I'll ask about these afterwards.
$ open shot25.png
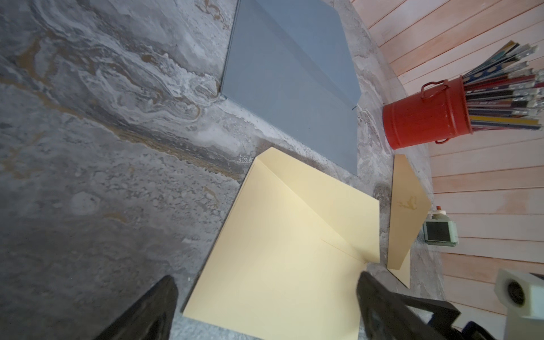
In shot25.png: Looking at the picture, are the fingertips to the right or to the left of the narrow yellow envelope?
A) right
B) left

B

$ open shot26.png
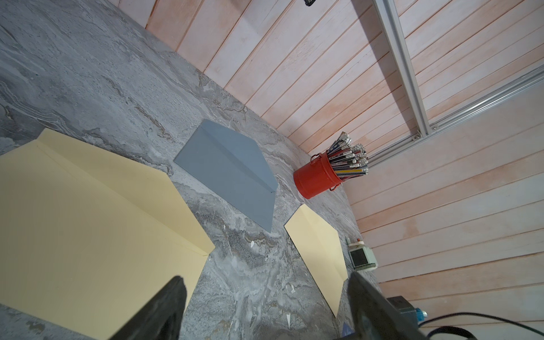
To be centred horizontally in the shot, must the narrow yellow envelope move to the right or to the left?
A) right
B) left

A

